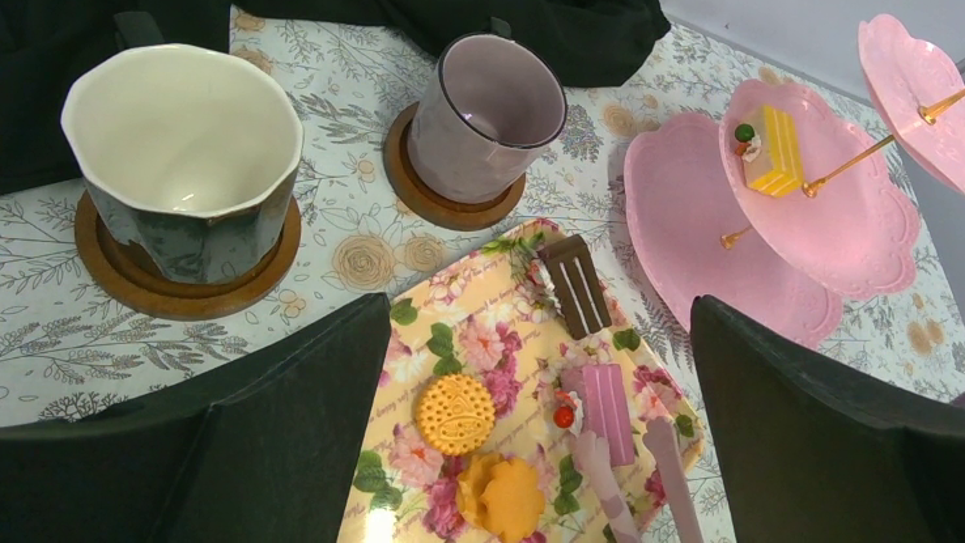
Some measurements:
Query: For alignment with the yellow cake near column 774, row 151, what lateral step should the arm take, in cm?
Result: 17 to the right
Query: Which one's nearer to the gripper jaws — the flower biscuit near column 505, row 496 or the brown cake near column 577, row 285?
Result: flower biscuit
Query: Left or right: where is the round biscuit near column 455, row 412 relative to the jaws?
Result: left
Query: the cream-lined dark mug less than 50 cm from the end effector fingertips
Return a boolean.
Result: true
Query: need to line the fingers up with the pink cake near column 604, row 411, which way, left or right?
Result: right
Query: would 12 cm of forward travel leave the gripper short of the round biscuit near column 455, row 412
Return a boolean.
Result: false
Query: Along the approach axis, how far is the yellow cake near column 774, row 151 ahead of the jaws, in cm? Number only.
Result: 23
